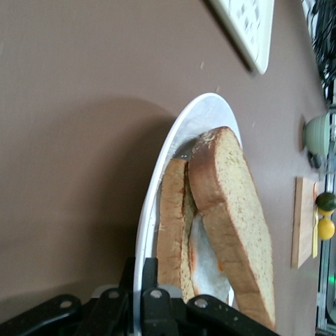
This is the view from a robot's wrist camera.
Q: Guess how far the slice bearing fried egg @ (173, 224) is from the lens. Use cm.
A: 17.0 centimetres.
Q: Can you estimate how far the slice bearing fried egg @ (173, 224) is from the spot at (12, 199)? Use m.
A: 0.092 metres.
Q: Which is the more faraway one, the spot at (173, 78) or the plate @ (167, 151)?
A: The spot at (173, 78).
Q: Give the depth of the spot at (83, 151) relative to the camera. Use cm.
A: 16.4 centimetres.
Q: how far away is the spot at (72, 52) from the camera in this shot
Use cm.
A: 15.5 centimetres.
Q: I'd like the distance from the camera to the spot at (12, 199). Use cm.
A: 12.9 centimetres.
